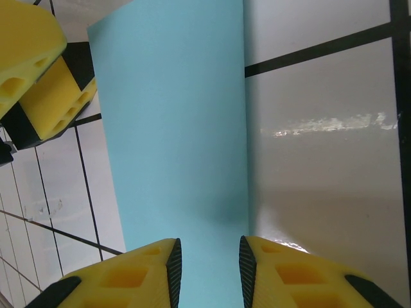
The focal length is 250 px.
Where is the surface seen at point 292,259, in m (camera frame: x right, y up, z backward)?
(0.024, -0.029, -0.071)

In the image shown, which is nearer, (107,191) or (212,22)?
(212,22)

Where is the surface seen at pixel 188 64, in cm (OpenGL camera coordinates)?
(-0.7, 3.9, -10.6)

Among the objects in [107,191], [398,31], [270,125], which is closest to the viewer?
[398,31]

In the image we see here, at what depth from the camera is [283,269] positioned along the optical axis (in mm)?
70

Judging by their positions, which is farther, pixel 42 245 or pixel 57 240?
pixel 42 245

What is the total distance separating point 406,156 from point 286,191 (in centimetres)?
3.9

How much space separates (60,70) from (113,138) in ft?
0.163

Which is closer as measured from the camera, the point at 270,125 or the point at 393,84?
the point at 393,84

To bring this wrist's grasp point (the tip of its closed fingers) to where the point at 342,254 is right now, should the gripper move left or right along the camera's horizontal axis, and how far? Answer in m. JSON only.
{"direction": "right", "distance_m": 0.045}

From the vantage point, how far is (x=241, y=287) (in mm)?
114

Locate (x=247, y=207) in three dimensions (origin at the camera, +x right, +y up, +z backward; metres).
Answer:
(0.017, -0.021, -0.107)

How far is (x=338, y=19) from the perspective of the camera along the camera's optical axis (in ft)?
0.249

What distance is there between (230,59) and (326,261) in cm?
7.6

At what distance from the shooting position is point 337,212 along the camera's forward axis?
0.282 feet

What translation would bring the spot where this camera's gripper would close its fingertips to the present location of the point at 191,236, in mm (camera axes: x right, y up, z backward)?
(-9, -5, -34)

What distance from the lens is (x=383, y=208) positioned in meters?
0.077

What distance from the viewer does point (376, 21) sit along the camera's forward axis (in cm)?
7.1

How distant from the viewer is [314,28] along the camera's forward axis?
81 millimetres

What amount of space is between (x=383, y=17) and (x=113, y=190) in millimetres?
168

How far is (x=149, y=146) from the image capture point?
13.2cm

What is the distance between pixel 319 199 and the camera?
8.9 cm

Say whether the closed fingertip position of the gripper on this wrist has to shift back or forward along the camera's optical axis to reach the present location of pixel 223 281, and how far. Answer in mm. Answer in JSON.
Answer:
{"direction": "forward", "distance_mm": 26}

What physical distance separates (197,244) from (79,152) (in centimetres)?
12.8

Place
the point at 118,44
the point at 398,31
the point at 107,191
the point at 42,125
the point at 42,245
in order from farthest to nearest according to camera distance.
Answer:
the point at 42,245
the point at 107,191
the point at 42,125
the point at 118,44
the point at 398,31

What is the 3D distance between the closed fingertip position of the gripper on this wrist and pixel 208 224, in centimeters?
2.5

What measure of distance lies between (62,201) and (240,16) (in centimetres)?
22.8
